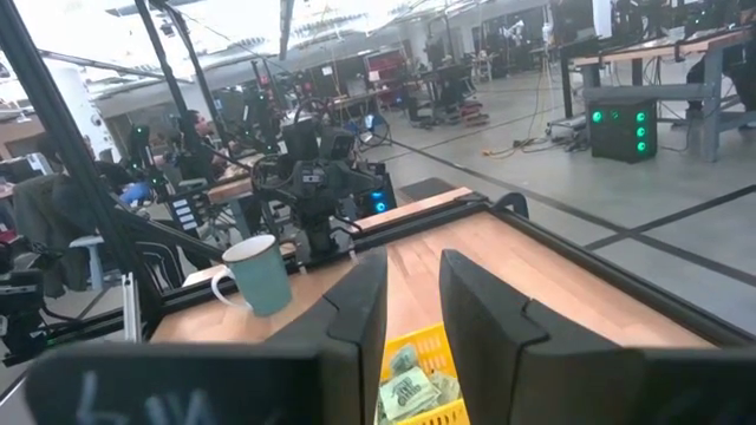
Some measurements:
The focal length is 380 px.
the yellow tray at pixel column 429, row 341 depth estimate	0.435 m
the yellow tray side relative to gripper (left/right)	right
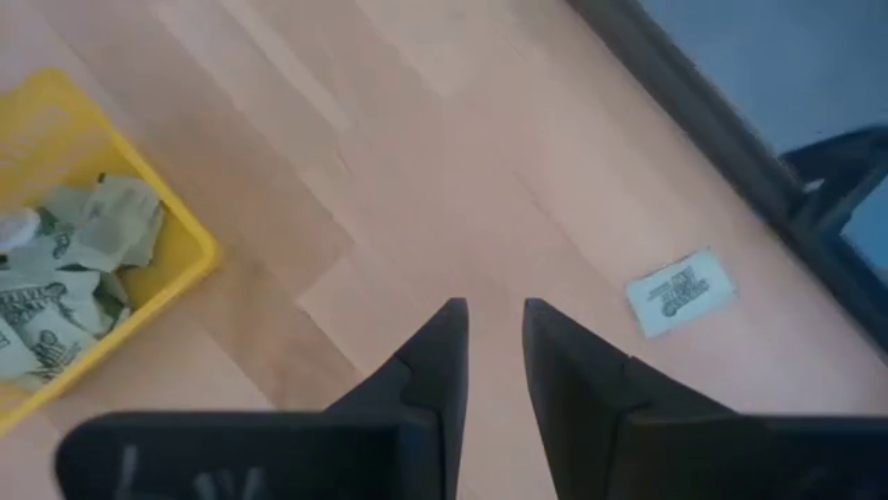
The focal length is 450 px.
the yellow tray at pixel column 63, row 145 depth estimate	0.226 m
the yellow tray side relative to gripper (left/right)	left
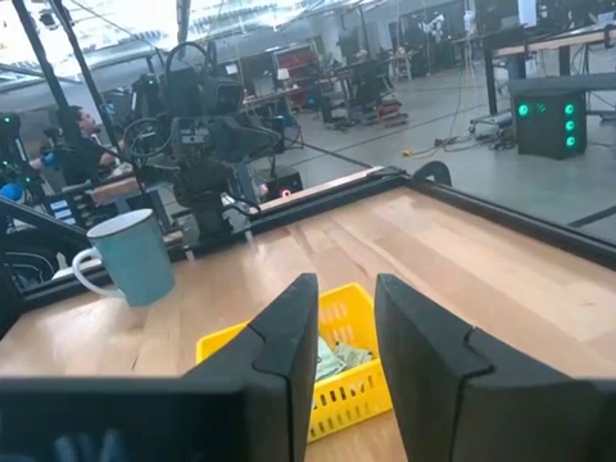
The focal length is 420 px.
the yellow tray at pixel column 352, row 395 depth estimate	0.284 m
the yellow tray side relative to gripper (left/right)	right
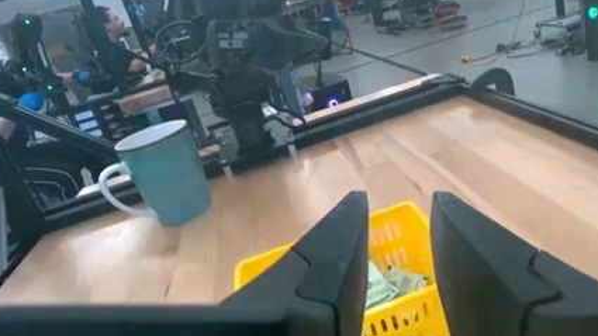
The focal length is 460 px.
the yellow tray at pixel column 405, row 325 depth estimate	0.286 m
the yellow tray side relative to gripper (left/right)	right
